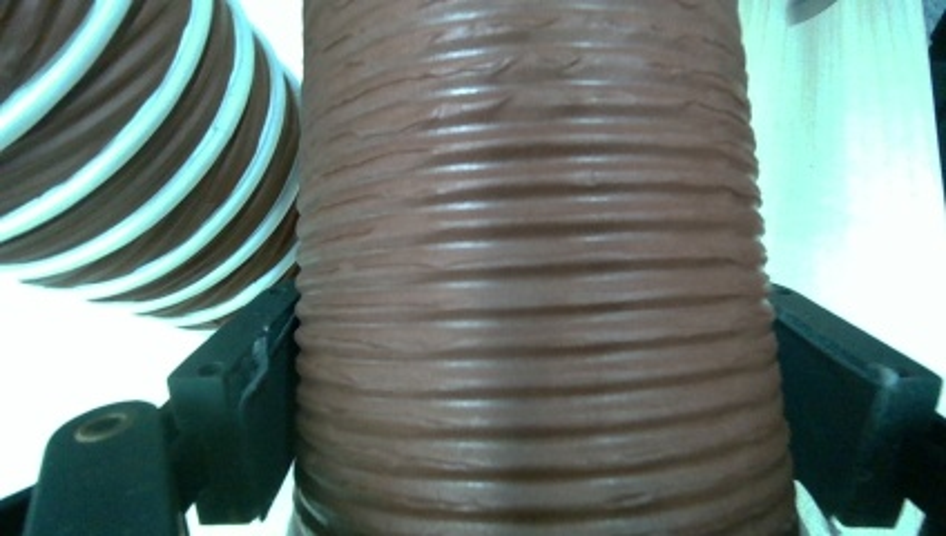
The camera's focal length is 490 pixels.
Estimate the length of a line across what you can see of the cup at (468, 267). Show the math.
True span ~ 6.6 cm
Edges: (302, 267), (761, 267)
Span in pixels = 761 - 302 = 459 px
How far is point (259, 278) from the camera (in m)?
0.130
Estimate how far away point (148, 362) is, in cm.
18.5
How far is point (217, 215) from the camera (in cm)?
11.0
